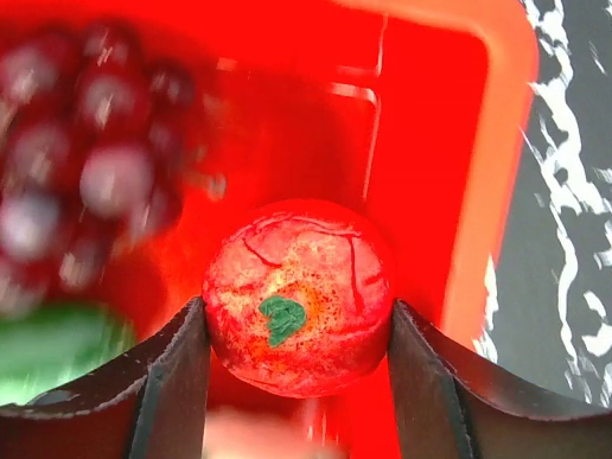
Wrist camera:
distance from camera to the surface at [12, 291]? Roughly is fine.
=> 14 centimeters
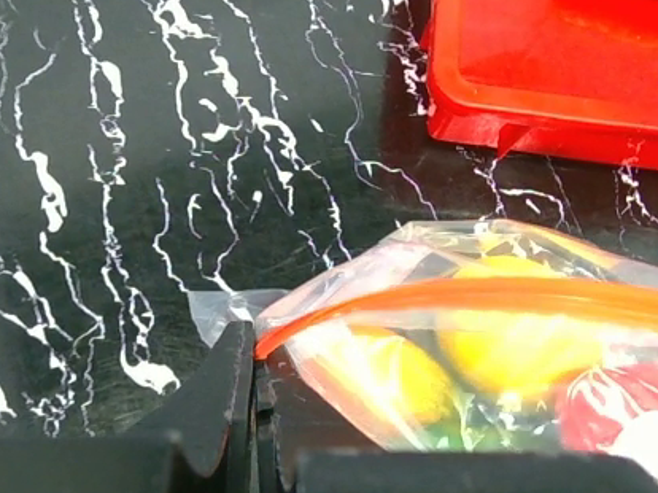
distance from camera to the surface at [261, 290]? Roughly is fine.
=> 36 centimeters
